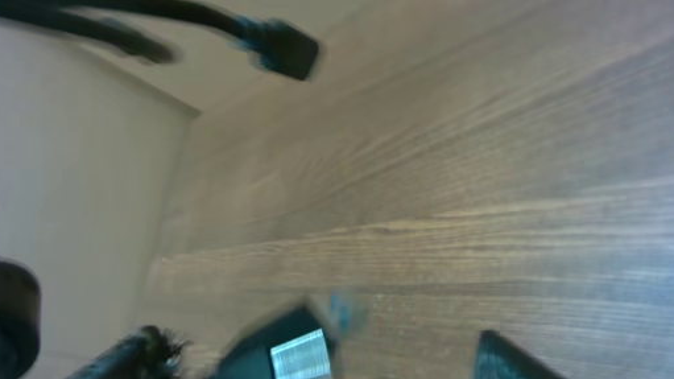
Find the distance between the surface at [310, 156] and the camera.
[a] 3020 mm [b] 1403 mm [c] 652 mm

c

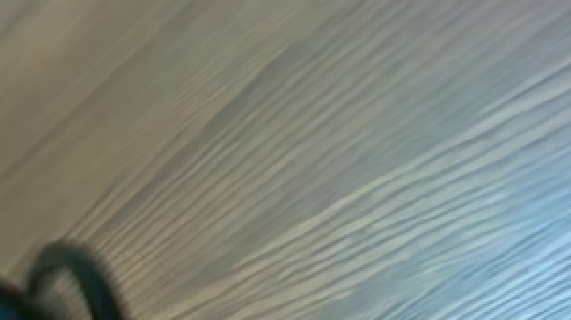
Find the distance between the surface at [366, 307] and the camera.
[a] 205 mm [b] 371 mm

b

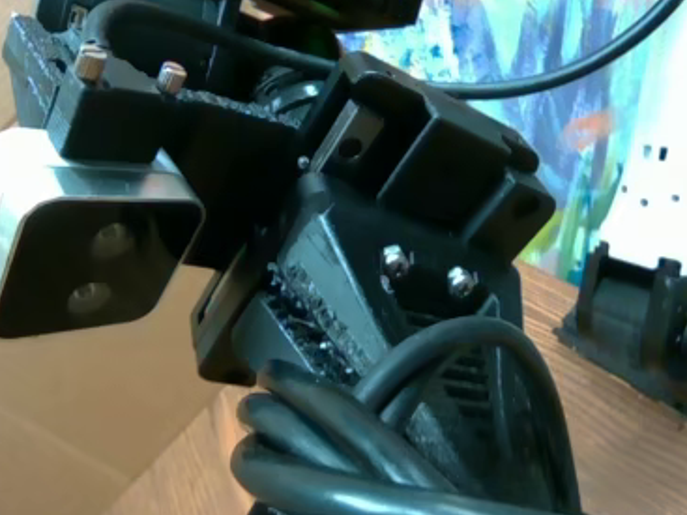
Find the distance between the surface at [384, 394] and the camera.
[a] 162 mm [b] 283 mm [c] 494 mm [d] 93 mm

d

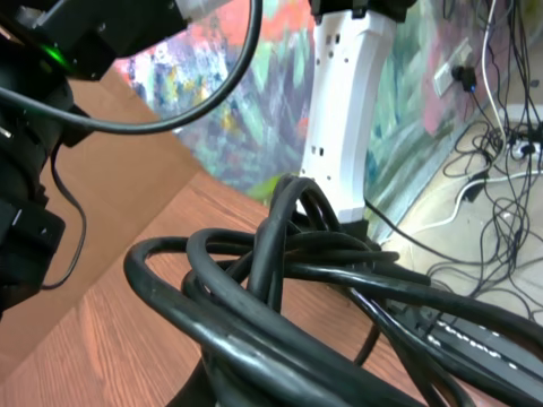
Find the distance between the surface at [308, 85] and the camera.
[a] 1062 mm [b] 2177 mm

a

